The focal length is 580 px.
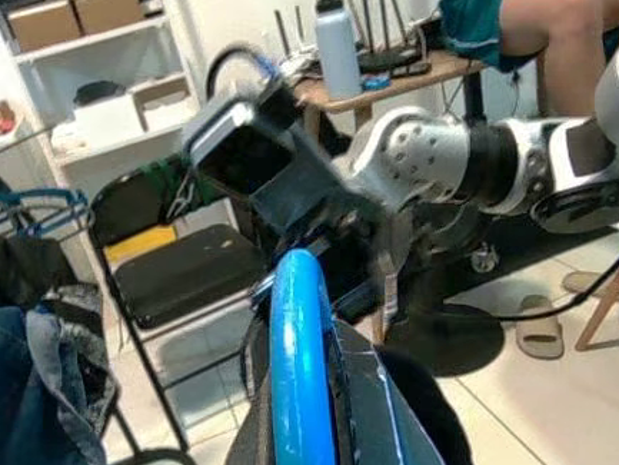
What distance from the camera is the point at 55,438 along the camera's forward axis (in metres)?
0.514

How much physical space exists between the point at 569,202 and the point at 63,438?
47.3 cm

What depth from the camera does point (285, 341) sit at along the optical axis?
7.4cm

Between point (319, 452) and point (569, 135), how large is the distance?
38.5cm

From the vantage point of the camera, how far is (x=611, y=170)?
0.387 metres

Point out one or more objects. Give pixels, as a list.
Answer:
- black folding chair (173, 265)
- blue hanger (300, 417)

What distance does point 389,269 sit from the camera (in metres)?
0.327

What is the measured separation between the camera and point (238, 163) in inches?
11.22

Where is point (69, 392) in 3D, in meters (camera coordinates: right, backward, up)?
(-0.232, -0.540, -0.155)

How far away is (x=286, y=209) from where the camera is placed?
0.310 meters

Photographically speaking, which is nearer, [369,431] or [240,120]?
[369,431]

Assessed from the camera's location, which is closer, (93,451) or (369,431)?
(369,431)

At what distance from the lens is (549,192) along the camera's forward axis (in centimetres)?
40.6

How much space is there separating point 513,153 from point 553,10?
1.002 metres

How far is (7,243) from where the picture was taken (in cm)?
71.1

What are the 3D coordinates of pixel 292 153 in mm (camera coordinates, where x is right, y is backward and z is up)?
(-9, -289, 39)

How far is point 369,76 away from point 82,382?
1.153 metres

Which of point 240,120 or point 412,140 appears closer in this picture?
point 240,120
